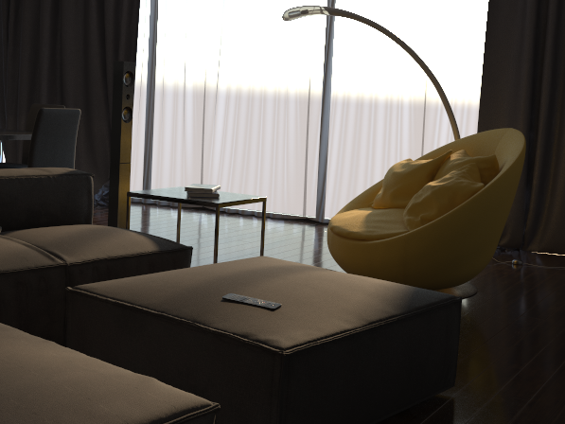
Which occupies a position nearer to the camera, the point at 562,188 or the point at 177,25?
the point at 562,188

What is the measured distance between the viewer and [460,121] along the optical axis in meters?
6.98

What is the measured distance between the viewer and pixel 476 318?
441 cm

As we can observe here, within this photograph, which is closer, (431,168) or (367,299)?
(367,299)

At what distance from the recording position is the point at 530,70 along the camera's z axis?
20.5ft

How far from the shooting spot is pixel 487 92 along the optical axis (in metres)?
6.45

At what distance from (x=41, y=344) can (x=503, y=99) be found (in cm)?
492

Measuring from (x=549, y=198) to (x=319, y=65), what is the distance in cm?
238

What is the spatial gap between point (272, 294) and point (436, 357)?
670mm

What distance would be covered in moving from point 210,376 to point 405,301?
2.64 ft

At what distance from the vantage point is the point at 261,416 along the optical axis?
97.3 inches

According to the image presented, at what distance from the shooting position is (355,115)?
7375 mm

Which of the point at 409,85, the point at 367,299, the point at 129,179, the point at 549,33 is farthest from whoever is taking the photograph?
the point at 409,85

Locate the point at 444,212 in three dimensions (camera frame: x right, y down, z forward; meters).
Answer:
(0.89, 0.00, 4.54)

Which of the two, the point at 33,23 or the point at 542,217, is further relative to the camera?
the point at 33,23

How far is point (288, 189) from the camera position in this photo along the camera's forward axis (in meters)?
7.69

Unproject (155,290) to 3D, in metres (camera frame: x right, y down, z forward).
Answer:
(-0.44, 0.27, 2.97)

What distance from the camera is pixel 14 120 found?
8721mm

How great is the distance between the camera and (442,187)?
458 cm

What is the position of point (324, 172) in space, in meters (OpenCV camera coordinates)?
(0.38, -0.36, 7.56)

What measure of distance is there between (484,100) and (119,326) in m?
4.36

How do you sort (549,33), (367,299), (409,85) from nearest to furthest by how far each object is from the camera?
(367,299)
(549,33)
(409,85)

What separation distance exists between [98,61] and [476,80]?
12.3 ft
